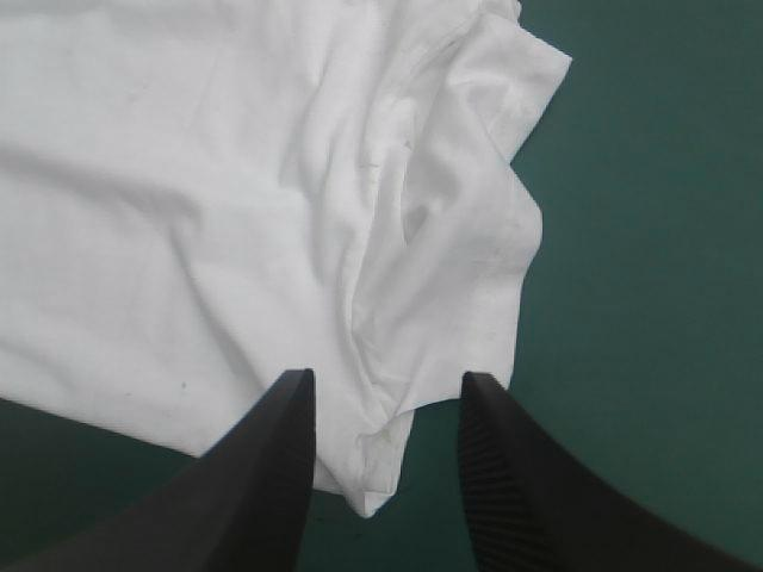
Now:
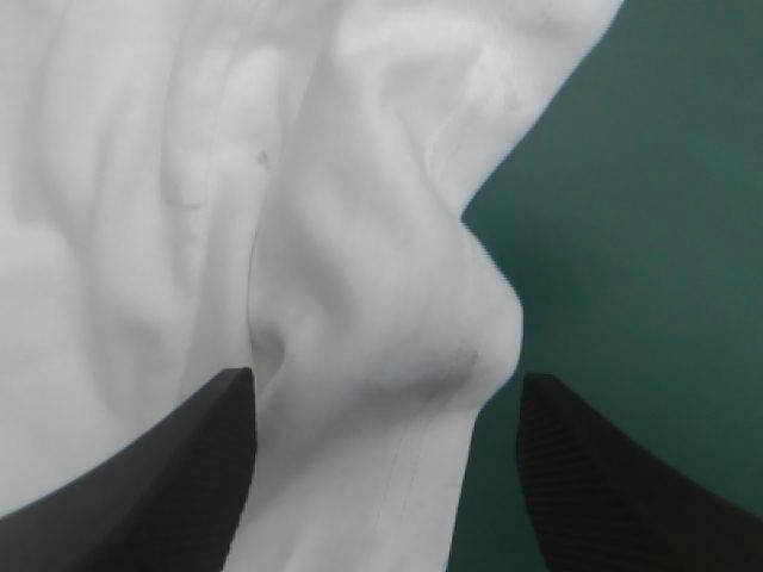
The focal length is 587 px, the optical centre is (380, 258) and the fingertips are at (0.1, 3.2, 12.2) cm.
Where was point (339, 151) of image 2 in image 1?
[449, 126]
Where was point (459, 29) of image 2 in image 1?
[498, 78]
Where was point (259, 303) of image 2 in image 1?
[408, 204]
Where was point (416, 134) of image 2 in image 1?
[483, 120]
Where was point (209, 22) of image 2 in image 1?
[385, 85]
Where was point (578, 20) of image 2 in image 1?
[550, 73]
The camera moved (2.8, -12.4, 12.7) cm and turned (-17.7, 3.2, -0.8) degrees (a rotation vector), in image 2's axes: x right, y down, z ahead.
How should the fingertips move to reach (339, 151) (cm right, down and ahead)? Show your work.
Match in image 1: (449, 126)
Lens distortion: small
Corrected for the turn = (449, 126) rotated by (17.7, -3.2, 0.8) degrees = (426, -84)
Shift in y = -84 - 151 = -235 px
Pixels from centre = -84 - 258 = -342 px
Depth = (focal length × move down - pixels from centre × move ahead) / shift = (587 × (-12.4) - (-342) × 12.7) / (-235) = (-7278.8 - (-4343.4)) / (-235) = -2935.4 / (-235) = 12.5 cm
Right of the camera = (x - centre x) × depth / focal length = (339 - 380) × 12.5 / 587 = -0.9 cm
Down from the camera = (y - centre y) × depth / focal length = (151 - 258) × 12.5 / 587 = -2.3 cm
From the fingertips = (right, down, depth) - fingertips = (-0.9, -2.3, 12.5) - (0.1, 3.2, 12.2) = (-1.0, -5.5, 0.3) cm
Would the fingertips close on that exact spot? no
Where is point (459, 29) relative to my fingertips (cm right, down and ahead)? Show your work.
Match in image 1: (498, 78)
Lens distortion: small
Corrected for the turn = (498, 78) rotated by (17.7, -3.2, 0.8) degrees = (484, -144)
Shift in y = -144 - 29 = -173 px
Pixels from centre = -144 - 258 = -402 px
Depth = (focal length × move down - pixels from centre × move ahead) / shift = (587 × (-12.4) - (-402) × 12.7) / (-173) = (-7278.8 - (-5105.4)) / (-173) = -2173.4 / (-173) = 12.6 cm
Right of the camera = (x - centre x) × depth / focal length = (459 - 380) × 12.6 / 587 = 1.7 cm
Down from the camera = (y - centre y) × depth / focal length = (29 - 258) × 12.6 / 587 = -4.9 cm
From the fingertips = (right, down, depth) - fingertips = (1.7, -4.9, 12.6) - (0.1, 3.2, 12.2) = (1.6, -8.1, 0.4) cm
Would the fingertips close on that exact spot? no
